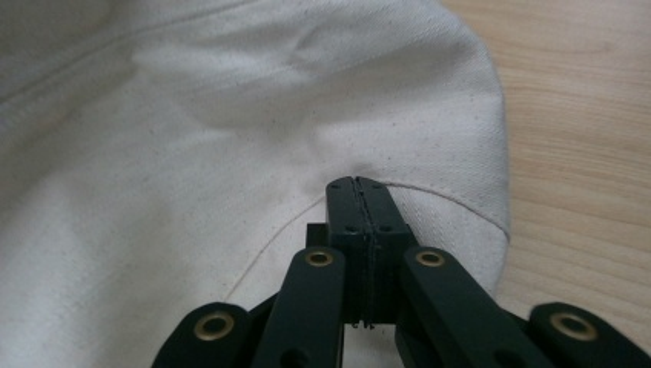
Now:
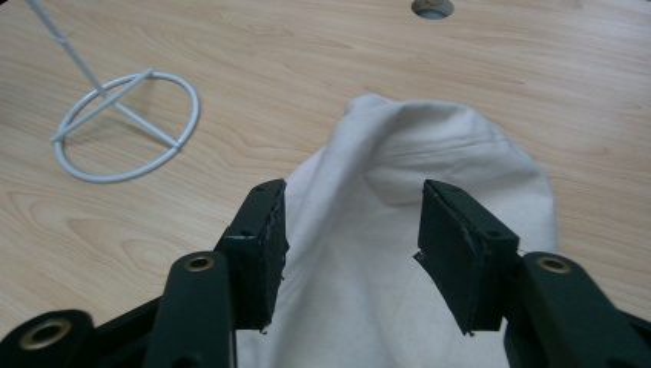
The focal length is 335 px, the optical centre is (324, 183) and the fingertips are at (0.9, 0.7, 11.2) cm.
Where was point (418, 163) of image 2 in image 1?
[232, 30]
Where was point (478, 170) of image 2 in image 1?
[347, 39]
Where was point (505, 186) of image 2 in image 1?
[417, 81]
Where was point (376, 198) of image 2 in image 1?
[182, 111]
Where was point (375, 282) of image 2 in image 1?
[185, 262]
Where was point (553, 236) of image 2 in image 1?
[498, 165]
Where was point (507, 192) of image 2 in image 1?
[420, 92]
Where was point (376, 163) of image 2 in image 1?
[152, 35]
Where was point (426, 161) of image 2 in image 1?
[244, 25]
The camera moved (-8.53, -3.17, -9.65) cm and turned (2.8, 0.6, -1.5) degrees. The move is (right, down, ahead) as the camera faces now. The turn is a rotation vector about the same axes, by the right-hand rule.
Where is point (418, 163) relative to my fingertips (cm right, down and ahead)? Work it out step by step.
Same point in image 1: (232, 30)
Lens distortion: small
With the camera's turn undone = (232, 30) rotated by (-2.8, -0.6, 1.5) degrees = (234, 47)
Disparity in x = 234 - 418 = -184 px
Pixels from centre = 234 - 324 = -90 px
Depth = (focal length · move right - pixels from centre · move ahead) / disparity = (335 · (-8.53) - (-90) · (-9.65)) / (-184) = (-2857.55 - 868.5) / (-184) = -3726.05 / (-184) = 20.3 cm
Right of the camera = (x - centre x) · depth / focal length = (418 - 324) · 20.3 / 335 = 5.7 cm
Down from the camera = (y - centre y) · depth / focal length = (163 - 183) · 20.3 / 335 = -1.2 cm
From the fingertips = (right, down, depth) - fingertips = (5.7, -1.2, 20.3) - (0.9, 0.7, 11.2) = (4.8, -1.9, 9.1) cm
Between the fingers? no
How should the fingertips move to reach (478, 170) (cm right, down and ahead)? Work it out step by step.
Same point in image 1: (347, 39)
Lens distortion: small
With the camera's turn undone = (347, 39) rotated by (-2.8, -0.6, 1.5) degrees = (347, 59)
Disparity in x = 347 - 478 = -131 px
Pixels from centre = 347 - 324 = 23 px
Depth = (focal length · move right - pixels from centre · move ahead) / disparity = (335 · (-8.53) - 23 · (-9.65)) / (-131) = (-2857.55 - (-221.95)) / (-131) = -2635.6 / (-131) = 20.1 cm
Right of the camera = (x - centre x) · depth / focal length = (478 - 324) · 20.1 / 335 = 9.2 cm
Down from the camera = (y - centre y) · depth / focal length = (170 - 183) · 20.1 / 335 = -0.8 cm
From the fingertips = (right, down, depth) - fingertips = (9.2, -0.8, 20.1) - (0.9, 0.7, 11.2) = (8.3, -1.5, 8.9) cm
Between the fingers? no
